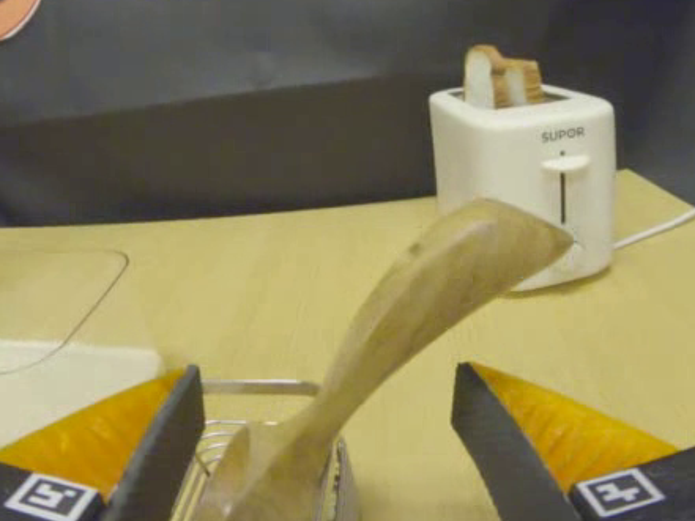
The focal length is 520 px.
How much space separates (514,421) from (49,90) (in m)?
0.792

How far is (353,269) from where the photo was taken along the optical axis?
504 mm

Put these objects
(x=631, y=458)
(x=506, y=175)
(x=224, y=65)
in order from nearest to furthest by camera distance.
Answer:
(x=631, y=458) → (x=506, y=175) → (x=224, y=65)

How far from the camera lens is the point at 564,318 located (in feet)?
1.230

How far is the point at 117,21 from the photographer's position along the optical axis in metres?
0.589

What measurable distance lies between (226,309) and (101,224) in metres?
0.387

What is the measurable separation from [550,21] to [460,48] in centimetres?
11.2

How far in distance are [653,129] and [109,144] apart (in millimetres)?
743

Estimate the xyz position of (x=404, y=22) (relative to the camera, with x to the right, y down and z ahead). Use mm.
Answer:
(68, -299, 520)

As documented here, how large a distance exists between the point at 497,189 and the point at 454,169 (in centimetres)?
8.1

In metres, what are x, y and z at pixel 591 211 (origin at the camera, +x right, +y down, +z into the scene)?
(0.202, -0.040, 0.393)

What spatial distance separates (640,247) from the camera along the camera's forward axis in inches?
17.73

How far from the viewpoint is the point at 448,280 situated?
12.1cm

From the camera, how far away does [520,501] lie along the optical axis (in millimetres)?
98

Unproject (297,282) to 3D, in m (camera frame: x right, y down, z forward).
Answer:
(-0.047, 0.024, 0.493)

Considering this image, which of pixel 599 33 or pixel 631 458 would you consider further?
pixel 599 33

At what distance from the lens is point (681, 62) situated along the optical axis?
1.603ft

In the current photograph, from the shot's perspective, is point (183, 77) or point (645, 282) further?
point (183, 77)

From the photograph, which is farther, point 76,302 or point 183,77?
point 183,77

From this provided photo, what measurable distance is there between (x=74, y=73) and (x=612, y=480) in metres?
0.790

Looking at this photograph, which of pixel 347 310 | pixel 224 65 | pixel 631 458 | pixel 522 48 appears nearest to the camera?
pixel 631 458

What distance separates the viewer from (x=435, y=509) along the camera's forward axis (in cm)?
23.3

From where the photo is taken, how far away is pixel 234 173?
67.0 centimetres
